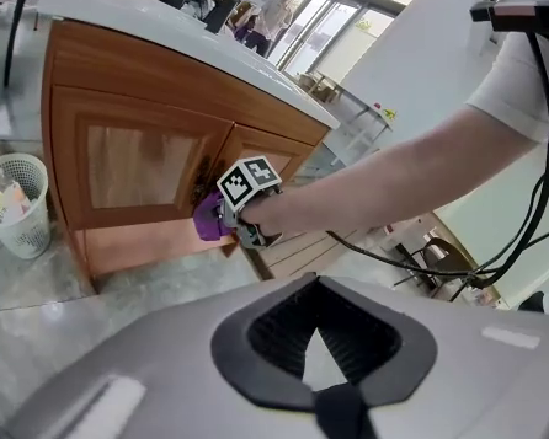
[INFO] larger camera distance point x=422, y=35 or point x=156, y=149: point x=422, y=35
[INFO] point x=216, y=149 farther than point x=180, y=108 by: 11 cm
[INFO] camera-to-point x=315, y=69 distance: 282 cm
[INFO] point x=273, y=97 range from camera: 30 cm
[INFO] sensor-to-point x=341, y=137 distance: 229 cm
